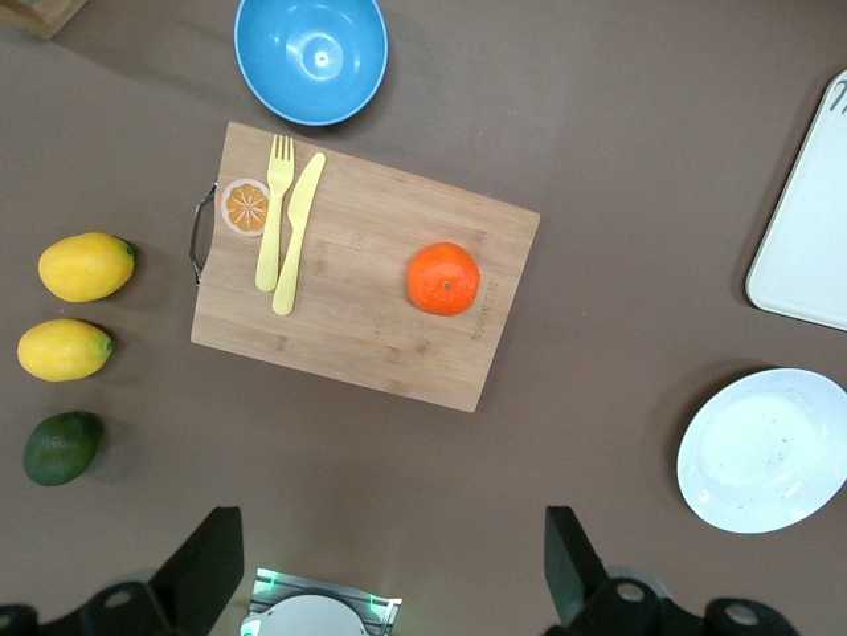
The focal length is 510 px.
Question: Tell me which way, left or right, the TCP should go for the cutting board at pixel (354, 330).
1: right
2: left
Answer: 2

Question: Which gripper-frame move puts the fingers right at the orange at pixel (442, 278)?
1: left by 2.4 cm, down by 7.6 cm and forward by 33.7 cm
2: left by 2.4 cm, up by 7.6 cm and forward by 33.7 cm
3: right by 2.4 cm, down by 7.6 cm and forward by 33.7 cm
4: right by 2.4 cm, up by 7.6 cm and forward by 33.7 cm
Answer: 4

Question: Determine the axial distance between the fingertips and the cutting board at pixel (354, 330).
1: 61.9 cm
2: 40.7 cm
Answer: 2

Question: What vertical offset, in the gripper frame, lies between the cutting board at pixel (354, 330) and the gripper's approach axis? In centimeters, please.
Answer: up by 1.9 cm

